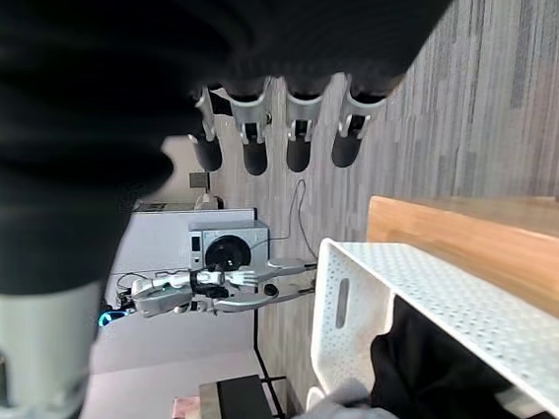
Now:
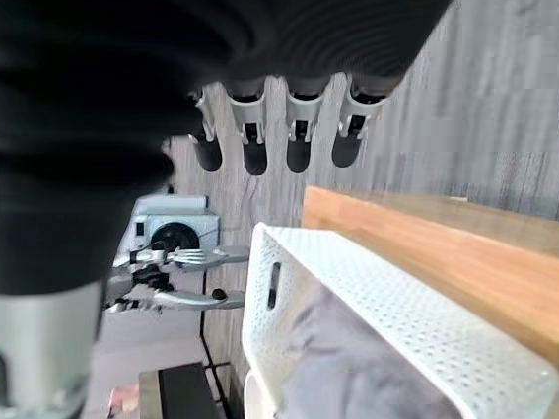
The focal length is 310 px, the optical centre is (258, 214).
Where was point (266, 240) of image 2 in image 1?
[333, 255]
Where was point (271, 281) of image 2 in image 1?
[339, 298]
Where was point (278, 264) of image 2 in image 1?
[347, 281]
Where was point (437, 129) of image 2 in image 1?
[512, 125]
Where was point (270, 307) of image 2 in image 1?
[339, 325]
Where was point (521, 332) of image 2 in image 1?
out of view
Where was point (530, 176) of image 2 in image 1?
out of view
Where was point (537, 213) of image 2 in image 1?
out of view
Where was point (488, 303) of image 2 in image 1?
out of view
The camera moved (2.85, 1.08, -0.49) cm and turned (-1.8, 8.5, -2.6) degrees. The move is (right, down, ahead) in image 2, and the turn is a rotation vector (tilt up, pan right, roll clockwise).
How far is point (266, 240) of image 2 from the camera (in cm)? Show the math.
Match in image 1: (333, 255)
Lens distortion: small
Without the rotation = (333, 255) rotated by (1.8, -8.5, 2.6) degrees = (284, 246)
Disparity in x = 284 - 266 = 18 px
Pixels from centre = 284 - 258 = 26 px
Depth = (focal length · move right - pixels from centre · move ahead) / disparity = (310 · 2.85 - 26 · (-0.49)) / 18 = (883.5 - (-12.74)) / 18 = 896.24 / 18 = 49.8 cm
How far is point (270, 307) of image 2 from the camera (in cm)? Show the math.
Match in image 1: (339, 325)
Lens distortion: small
Without the rotation = (339, 325) rotated by (1.8, -8.5, 2.6) degrees = (286, 314)
Disparity in x = 286 - 270 = 16 px
Pixels from centre = 286 - 258 = 28 px
Depth = (focal length · move right - pixels from centre · move ahead) / disparity = (310 · 2.85 - 28 · (-0.49)) / 16 = (883.5 - (-13.72)) / 16 = 897.22 / 16 = 56.1 cm
